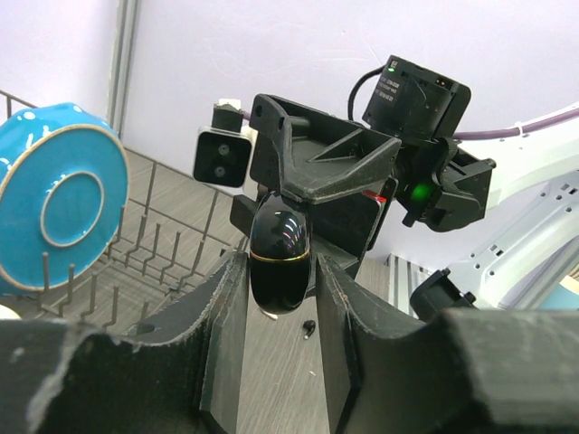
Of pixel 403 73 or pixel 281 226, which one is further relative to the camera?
pixel 403 73

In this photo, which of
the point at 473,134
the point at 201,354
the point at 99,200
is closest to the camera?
the point at 201,354

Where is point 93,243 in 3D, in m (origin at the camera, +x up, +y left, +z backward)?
(-0.028, 0.220, -0.395)

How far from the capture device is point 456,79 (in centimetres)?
65.3

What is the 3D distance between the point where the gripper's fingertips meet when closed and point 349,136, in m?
0.08

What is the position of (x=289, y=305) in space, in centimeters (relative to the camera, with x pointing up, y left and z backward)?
(-3.3, 0.0, -13.6)

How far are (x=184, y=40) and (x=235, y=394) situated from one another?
0.81 m

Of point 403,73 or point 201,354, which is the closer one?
point 201,354

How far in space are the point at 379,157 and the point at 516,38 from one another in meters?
0.62

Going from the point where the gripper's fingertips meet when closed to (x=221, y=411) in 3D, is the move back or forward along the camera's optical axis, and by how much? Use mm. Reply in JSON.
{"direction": "back", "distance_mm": 64}

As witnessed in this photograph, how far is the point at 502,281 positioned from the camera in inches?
16.70

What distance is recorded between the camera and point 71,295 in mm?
349

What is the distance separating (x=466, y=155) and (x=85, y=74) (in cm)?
75.4

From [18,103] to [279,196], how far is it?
69.3 cm

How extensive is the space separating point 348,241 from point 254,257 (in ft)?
0.33

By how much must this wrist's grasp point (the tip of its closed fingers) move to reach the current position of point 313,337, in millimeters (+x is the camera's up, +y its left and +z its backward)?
(-151, -36, -356)

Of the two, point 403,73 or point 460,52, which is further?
point 460,52

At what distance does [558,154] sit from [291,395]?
1.232 ft

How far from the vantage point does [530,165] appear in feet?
1.06

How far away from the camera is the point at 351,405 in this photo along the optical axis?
7.2 centimetres

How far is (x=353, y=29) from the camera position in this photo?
661mm

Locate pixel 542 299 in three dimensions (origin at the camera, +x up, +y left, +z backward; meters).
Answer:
(-0.166, -0.520, -0.725)

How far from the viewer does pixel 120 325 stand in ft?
1.36

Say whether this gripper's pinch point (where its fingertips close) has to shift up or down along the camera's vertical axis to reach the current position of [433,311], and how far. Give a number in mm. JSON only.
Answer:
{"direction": "down", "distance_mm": 100}

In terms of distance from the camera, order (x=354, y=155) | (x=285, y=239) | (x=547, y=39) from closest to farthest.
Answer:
(x=285, y=239) → (x=354, y=155) → (x=547, y=39)

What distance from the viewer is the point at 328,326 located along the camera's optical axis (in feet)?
0.34

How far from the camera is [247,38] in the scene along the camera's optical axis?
0.72 m
